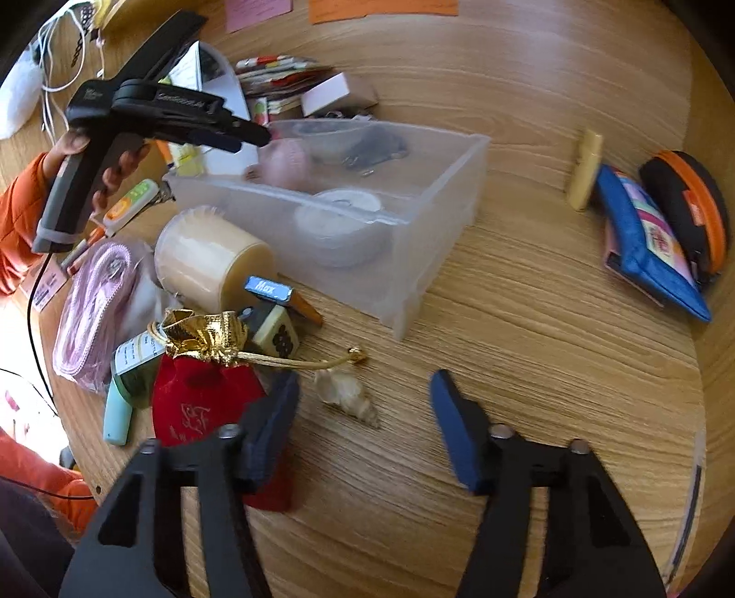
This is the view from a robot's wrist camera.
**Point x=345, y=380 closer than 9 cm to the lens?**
No.

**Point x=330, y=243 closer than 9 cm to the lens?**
No.

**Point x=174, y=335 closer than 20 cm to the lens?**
Yes.

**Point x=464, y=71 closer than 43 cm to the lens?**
Yes.

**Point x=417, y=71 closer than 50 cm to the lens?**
Yes.

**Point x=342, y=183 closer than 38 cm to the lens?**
Yes.

